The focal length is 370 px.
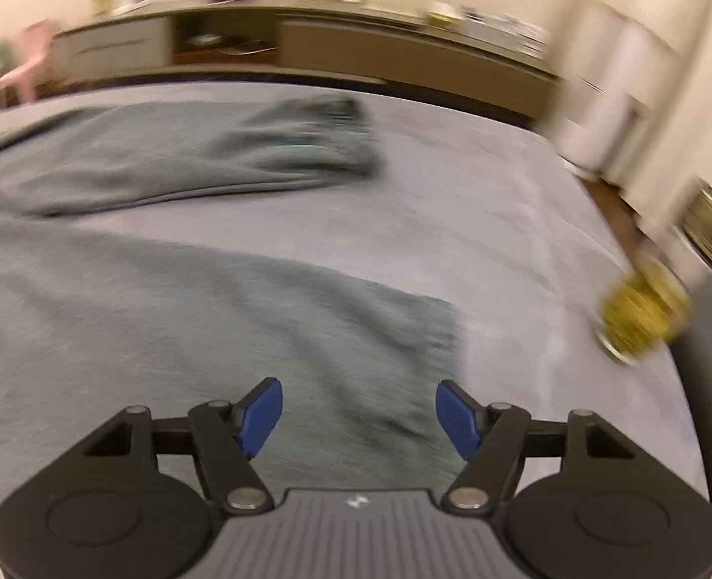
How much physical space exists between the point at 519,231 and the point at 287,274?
0.23 m

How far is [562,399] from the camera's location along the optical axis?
0.749ft

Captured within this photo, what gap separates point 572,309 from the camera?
11.22 inches

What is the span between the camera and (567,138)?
149.2 centimetres

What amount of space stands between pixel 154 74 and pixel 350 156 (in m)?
1.54

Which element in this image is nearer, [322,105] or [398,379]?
[398,379]

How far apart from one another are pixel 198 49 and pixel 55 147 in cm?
136.9

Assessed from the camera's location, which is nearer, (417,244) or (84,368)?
(84,368)

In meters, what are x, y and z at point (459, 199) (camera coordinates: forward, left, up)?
(0.360, -0.103, 0.090)

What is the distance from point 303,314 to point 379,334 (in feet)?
0.17

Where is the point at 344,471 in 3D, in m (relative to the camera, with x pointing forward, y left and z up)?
(0.180, 0.006, -0.094)

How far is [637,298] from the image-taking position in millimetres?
230

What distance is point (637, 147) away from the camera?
52.52 inches

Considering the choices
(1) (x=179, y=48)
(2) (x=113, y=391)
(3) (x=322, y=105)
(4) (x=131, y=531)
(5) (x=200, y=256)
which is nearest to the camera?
(4) (x=131, y=531)

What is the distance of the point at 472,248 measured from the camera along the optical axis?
31.5 centimetres

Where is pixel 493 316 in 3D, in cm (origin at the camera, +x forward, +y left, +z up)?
(27.0, -10.3, -2.0)

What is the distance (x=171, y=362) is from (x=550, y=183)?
46.0 cm

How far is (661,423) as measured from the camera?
0.22 metres

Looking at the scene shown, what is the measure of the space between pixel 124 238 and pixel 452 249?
271 millimetres

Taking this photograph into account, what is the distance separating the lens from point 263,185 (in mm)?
318

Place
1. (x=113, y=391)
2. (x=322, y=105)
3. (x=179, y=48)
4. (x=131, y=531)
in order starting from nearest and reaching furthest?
(x=131, y=531), (x=113, y=391), (x=322, y=105), (x=179, y=48)

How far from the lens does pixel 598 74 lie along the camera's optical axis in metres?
1.24

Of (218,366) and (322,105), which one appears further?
(322,105)
